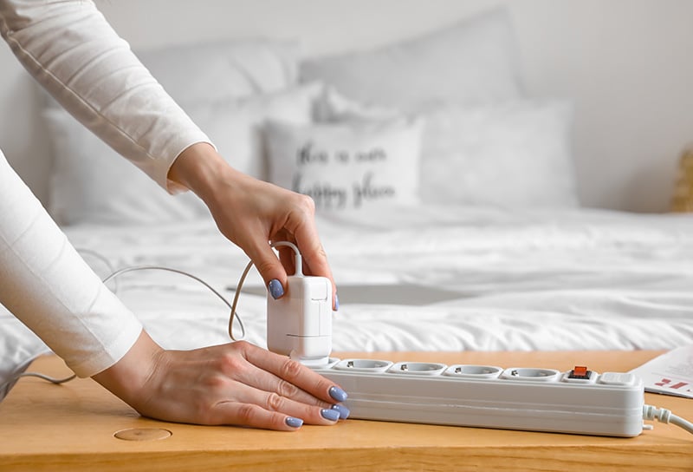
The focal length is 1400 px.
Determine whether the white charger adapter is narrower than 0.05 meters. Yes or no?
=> No
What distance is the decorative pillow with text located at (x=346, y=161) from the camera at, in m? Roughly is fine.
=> Roughly 3.2 meters
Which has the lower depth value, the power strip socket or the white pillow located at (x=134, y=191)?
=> The power strip socket
